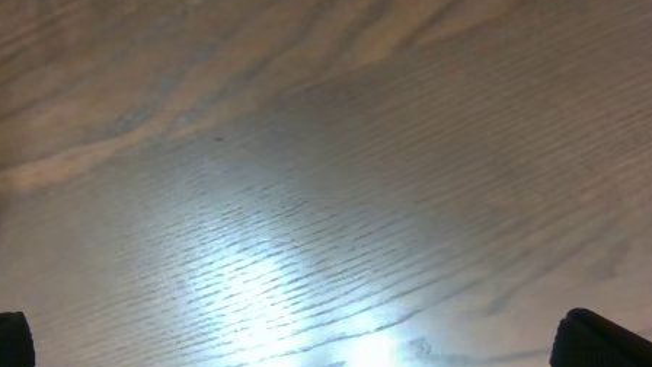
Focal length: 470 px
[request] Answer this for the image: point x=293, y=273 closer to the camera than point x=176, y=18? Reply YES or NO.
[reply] NO
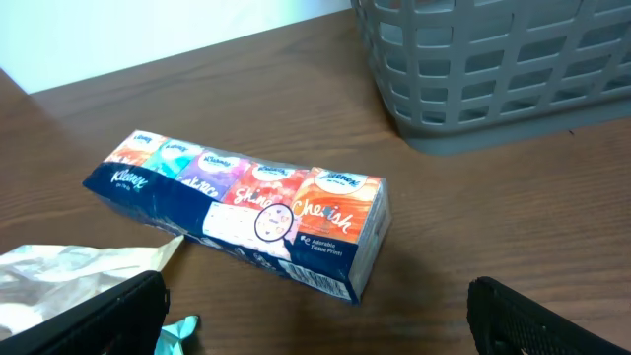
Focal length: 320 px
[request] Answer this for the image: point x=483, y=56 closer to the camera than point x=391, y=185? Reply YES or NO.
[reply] YES
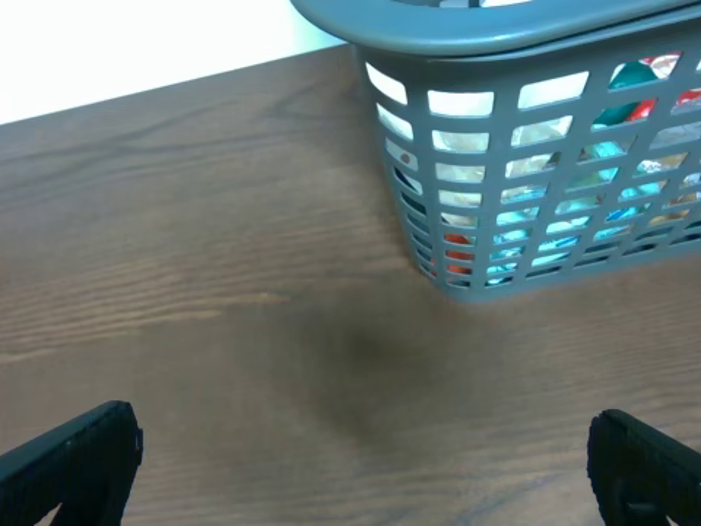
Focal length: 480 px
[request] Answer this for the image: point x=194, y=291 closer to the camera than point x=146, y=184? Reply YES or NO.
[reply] YES
